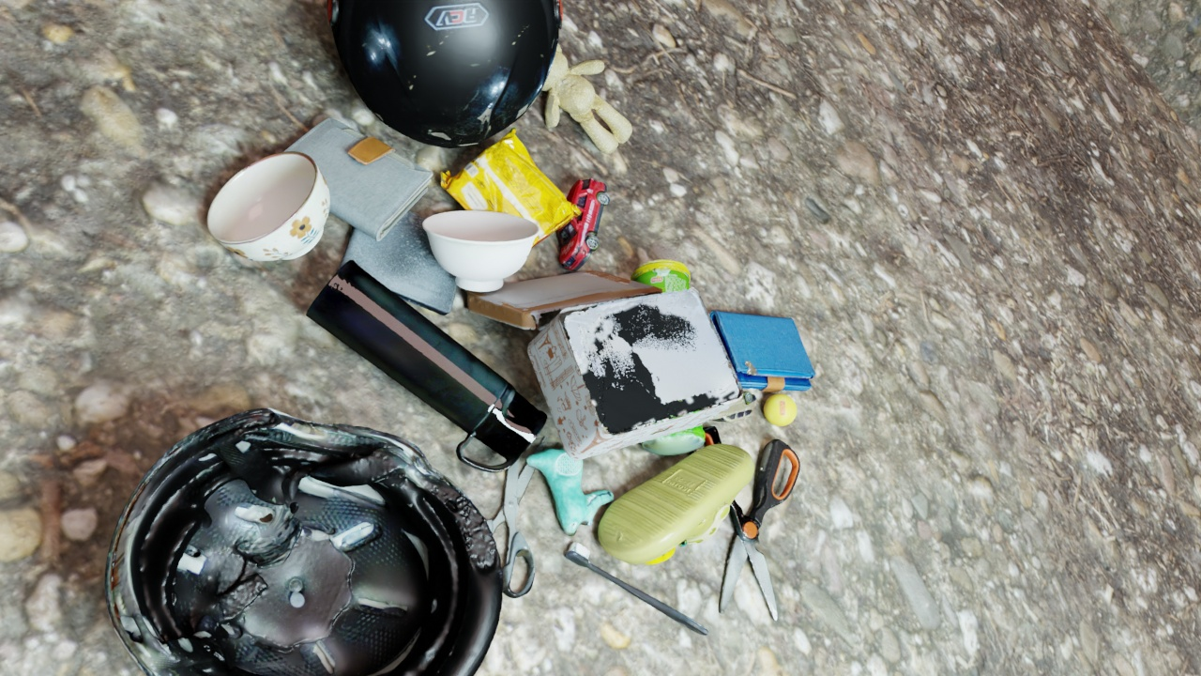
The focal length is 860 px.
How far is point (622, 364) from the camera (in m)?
0.804
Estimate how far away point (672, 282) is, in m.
0.946
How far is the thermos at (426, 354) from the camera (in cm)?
82.5
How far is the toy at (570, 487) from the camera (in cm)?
88.3
